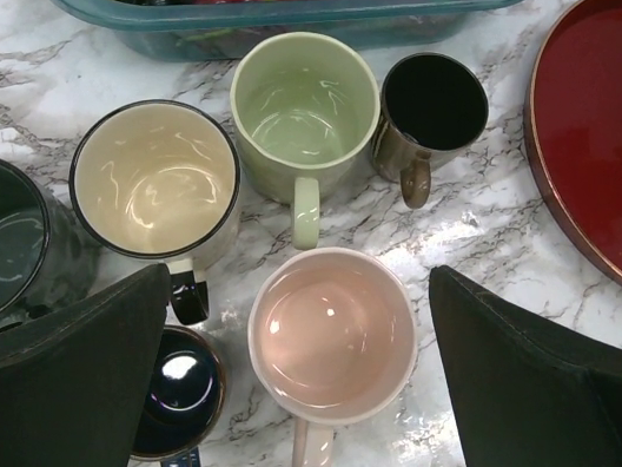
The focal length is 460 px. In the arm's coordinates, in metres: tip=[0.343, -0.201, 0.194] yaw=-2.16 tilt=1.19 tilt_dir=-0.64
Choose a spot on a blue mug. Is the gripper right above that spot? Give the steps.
Blue mug: pixel (185, 399)
Spot straight below the gripper: (274, 325)
Error right in the image ≈ -0.055 m
Error up in the image ≈ -0.046 m
Image right, in the arm's axes = (cos(yaw), sin(yaw)) = (cos(-2.16), sin(-2.16)) = (-0.556, -0.831)
Image up, in the arm's axes = (-sin(yaw), cos(yaw)) = (0.831, -0.556)
Move = error right * image right + error up * image up = -0.055 * (-0.556, -0.831) + (-0.046) * (0.831, -0.556) = (-0.008, 0.071) m
Target = tip + move = (0.343, -0.201) + (-0.008, 0.071) = (0.335, -0.130) m
Distance to move = sqrt((-0.008)^2 + 0.071^2) = 0.071 m
Lined up (within 0.02 m)? 0.071 >= 0.02, so no
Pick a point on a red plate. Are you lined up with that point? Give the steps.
Red plate: pixel (609, 102)
Spot straight below the gripper: (274, 325)
Error right in the image ≈ 0.283 m
Error up in the image ≈ 0.189 m
Image right, in the arm's axes = (cos(yaw), sin(yaw)) = (cos(-2.16), sin(-2.16)) = (-0.556, -0.831)
Image up, in the arm's axes = (-sin(yaw), cos(yaw)) = (0.831, -0.556)
Move = error right * image right + error up * image up = 0.283 * (-0.556, -0.831) + 0.189 * (0.831, -0.556) = (0.000, -0.340) m
Target = tip + move = (0.343, -0.201) + (0.000, -0.340) = (0.343, -0.541) m
Distance to move = sqrt(0.000^2 + (-0.340)^2) = 0.340 m
Lined up (within 0.02 m)? 0.340 >= 0.02, so no
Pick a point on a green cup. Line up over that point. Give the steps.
Green cup: pixel (305, 94)
Spot straight below the gripper: (274, 325)
Error right in the image ≈ 0.015 m
Error up in the image ≈ 0.153 m
Image right, in the arm's axes = (cos(yaw), sin(yaw)) = (cos(-2.16), sin(-2.16)) = (-0.556, -0.831)
Image up, in the arm's axes = (-sin(yaw), cos(yaw)) = (0.831, -0.556)
Move = error right * image right + error up * image up = 0.015 * (-0.556, -0.831) + 0.153 * (0.831, -0.556) = (0.119, -0.098) m
Target = tip + move = (0.343, -0.201) + (0.119, -0.098) = (0.462, -0.299) m
Distance to move = sqrt(0.119^2 + (-0.098)^2) = 0.154 m
Lined up before moving (within 0.02 m)? 0.154 >= 0.02, so no
